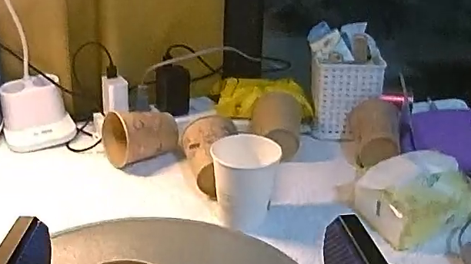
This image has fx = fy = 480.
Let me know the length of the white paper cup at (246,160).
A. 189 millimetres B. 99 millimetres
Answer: B
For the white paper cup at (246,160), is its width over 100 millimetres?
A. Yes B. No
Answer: B
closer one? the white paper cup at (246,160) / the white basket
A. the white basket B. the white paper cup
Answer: B
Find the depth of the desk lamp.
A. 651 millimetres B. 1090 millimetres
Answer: A
